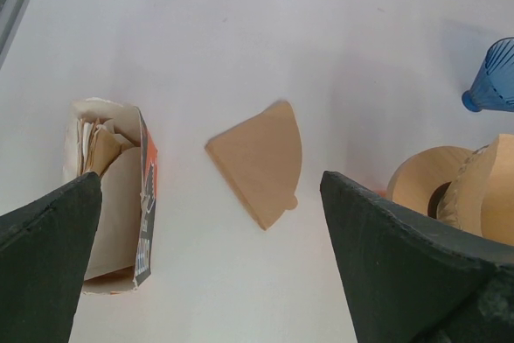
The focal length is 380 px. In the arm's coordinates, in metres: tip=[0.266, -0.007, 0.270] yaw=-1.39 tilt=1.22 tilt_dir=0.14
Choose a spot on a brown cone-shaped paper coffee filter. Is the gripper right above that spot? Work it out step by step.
Brown cone-shaped paper coffee filter: at (255, 150)
Spot straight below the gripper: (183, 235)
Offset right in the picture: about 0.080 m
Offset up in the picture: about 0.095 m
Picture right, in the arm's axes = (cos(yaw), sin(yaw)) = (cos(-1.39), sin(-1.39)) = (0.180, -0.984)
Picture up, in the arm's axes = (-sin(yaw), cos(yaw)) = (0.984, 0.180)
Move = offset right * picture right + offset up * picture up = 0.080 * (0.180, -0.984) + 0.095 * (0.984, 0.180) = (0.108, -0.062) m
Target = tip + move = (0.266, -0.007) + (0.108, -0.062) = (0.374, -0.069) m
Length of the move = sqrt(0.108^2 + (-0.062)^2) = 0.125 m
Lined up (within 0.02 m)? 0.125 >= 0.02, so no
